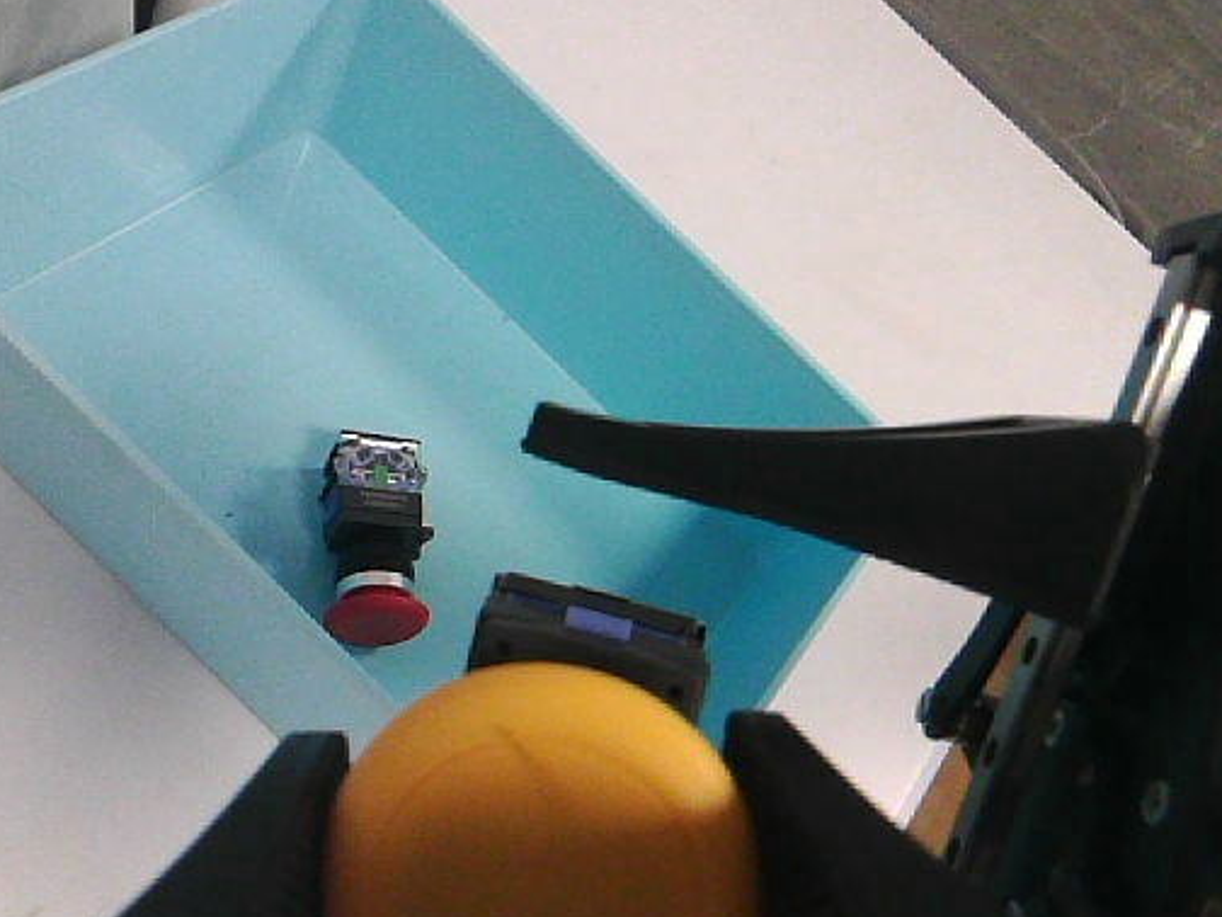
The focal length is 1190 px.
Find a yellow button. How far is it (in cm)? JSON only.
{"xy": [546, 884], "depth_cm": 9.7}
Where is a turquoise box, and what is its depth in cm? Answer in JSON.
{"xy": [110, 326], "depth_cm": 47.2}
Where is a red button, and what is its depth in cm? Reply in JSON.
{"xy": [379, 597], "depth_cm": 43.0}
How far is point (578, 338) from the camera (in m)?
0.54
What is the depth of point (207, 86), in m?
0.47
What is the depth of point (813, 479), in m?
0.15
